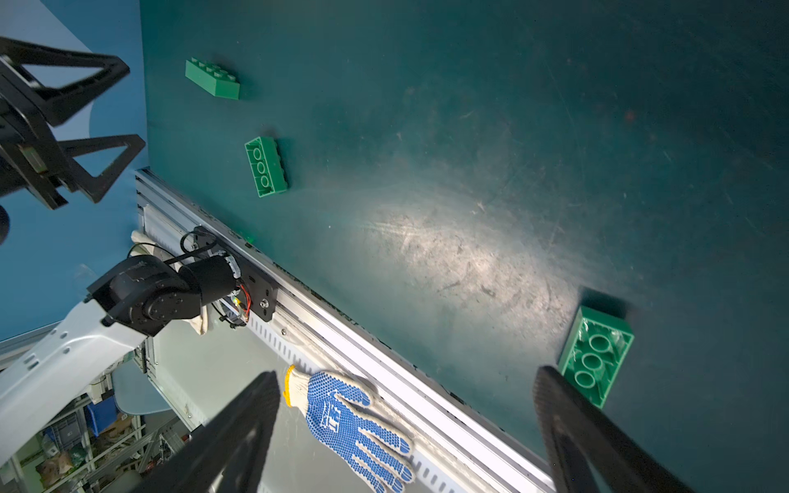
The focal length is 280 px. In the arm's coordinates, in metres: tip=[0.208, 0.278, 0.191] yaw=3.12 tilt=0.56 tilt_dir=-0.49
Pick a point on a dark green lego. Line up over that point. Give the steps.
Dark green lego: at (601, 336)
Spot straight below the gripper: (490, 246)
Offset right in the image ≈ 0.086 m
Offset up in the image ≈ -0.048 m
Image right, in the arm's axes = (cos(yaw), sin(yaw)) = (cos(3.12), sin(3.12)) = (-1.000, 0.022)
Image up, in the arm's axes = (-sin(yaw), cos(yaw)) = (-0.022, -1.000)
Move = offset right × image right + offset up × image up = 0.086 × (-1.000, 0.022) + (-0.048) × (-0.022, -1.000) = (-0.085, 0.050) m
Goal = tip + move = (0.208, 0.278) + (-0.085, 0.050) = (0.123, 0.328) m
Length of the move = √((-0.085)² + 0.050²) = 0.099 m
Lined up before moving (within 0.02 m)? 0.099 ≥ 0.02, so no
